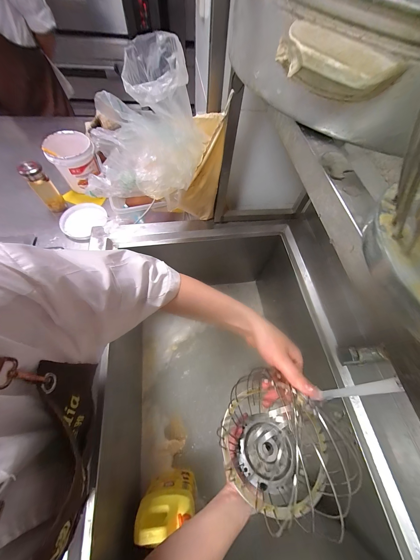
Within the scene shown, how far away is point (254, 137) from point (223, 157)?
17.9 centimetres

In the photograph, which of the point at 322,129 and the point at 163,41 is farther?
the point at 163,41

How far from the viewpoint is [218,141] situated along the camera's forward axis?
1.490 ft

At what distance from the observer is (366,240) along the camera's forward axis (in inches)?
5.11

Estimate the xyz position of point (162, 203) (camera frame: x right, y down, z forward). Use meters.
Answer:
(-0.165, -0.265, 0.707)

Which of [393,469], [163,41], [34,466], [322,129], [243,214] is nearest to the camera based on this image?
[322,129]

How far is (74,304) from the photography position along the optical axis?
25.1 centimetres

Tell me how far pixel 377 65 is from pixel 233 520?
1.949ft

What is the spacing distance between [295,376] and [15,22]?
2.80 metres

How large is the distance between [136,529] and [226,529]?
29.9 cm

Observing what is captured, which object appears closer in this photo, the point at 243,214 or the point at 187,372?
the point at 243,214

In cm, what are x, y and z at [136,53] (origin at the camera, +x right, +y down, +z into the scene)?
(-16.3, -50.4, 45.3)

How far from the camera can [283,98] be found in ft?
0.59

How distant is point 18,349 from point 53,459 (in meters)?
0.14

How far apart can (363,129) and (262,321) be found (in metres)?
0.25

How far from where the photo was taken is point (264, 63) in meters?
0.18

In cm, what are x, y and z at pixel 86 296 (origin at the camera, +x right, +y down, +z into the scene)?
(-15.8, 2.1, 26.0)

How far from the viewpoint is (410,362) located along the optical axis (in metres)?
0.43

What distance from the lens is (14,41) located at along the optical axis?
58.98 inches

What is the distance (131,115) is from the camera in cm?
41.1

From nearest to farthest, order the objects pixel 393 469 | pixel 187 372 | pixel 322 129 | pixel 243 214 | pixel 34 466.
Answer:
pixel 322 129
pixel 34 466
pixel 393 469
pixel 243 214
pixel 187 372

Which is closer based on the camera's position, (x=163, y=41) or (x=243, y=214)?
(x=163, y=41)

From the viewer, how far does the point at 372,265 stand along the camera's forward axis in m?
0.14
